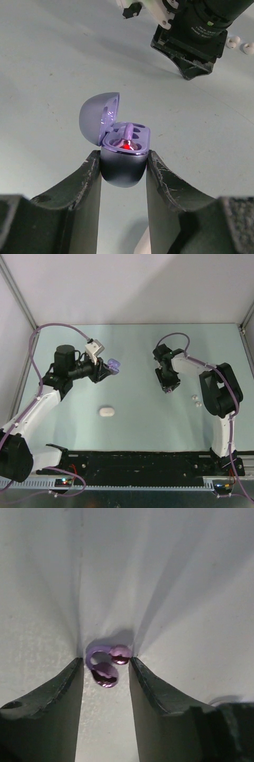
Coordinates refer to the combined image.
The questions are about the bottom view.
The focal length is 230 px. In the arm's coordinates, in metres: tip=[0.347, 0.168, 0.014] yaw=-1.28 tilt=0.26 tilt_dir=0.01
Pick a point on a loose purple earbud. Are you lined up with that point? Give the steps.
Loose purple earbud: pixel (105, 667)
Where the gripper would land: (106, 662)
Offset right in the picture ~ -0.001 m
Offset up in the picture ~ -0.002 m
Picture right, in the arm's axes = (cos(yaw), sin(yaw)) = (cos(-1.28), sin(-1.28)) = (0.287, -0.958)
Picture up, in the arm's axes = (-sin(yaw), cos(yaw)) = (0.958, 0.287)
Move = offset right * picture right + offset up * picture up = -0.001 * (0.287, -0.958) + (-0.002) * (0.958, 0.287) = (-0.002, 0.000) m
Target = tip + move = (0.347, 0.168) + (-0.002, 0.000) = (0.345, 0.168) m
Distance to move = sqrt((-0.002)**2 + 0.000**2) = 0.002 m
Lined up (within 0.02 m)? 0.002 < 0.02, so yes
